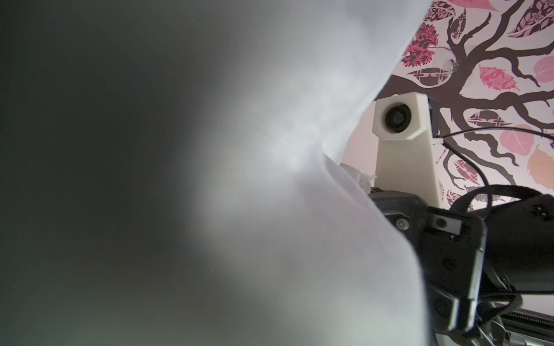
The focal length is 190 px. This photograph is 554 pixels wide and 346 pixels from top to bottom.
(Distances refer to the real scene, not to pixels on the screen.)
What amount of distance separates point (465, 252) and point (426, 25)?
1.843 feet

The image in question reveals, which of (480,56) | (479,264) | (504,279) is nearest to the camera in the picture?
(479,264)

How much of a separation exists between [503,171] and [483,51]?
262mm

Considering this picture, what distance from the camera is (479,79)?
17.27 inches

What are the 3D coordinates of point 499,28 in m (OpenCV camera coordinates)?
(0.477, -0.284, 0.414)

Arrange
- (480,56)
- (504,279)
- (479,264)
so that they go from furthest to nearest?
1. (480,56)
2. (504,279)
3. (479,264)

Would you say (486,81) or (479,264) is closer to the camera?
(479,264)

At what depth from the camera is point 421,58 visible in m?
0.475

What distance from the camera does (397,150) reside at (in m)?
0.160

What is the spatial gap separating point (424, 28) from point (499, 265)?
52.9 centimetres

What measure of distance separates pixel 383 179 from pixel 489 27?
0.537 meters

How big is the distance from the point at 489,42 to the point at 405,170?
52.0 cm

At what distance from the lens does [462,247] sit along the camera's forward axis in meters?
0.116

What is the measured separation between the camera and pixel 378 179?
6.77 inches

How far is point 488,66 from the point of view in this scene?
43.0cm

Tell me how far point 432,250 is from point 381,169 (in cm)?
6.7

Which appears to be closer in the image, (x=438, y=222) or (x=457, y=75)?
(x=438, y=222)

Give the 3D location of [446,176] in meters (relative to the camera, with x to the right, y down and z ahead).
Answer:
(0.437, 0.017, 0.498)

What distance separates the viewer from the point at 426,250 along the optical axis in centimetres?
12.6

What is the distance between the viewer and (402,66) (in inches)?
19.37

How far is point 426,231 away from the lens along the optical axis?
132 mm

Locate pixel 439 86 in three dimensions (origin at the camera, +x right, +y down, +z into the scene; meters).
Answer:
(0.395, -0.191, 0.470)

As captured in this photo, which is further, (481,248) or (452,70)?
(452,70)
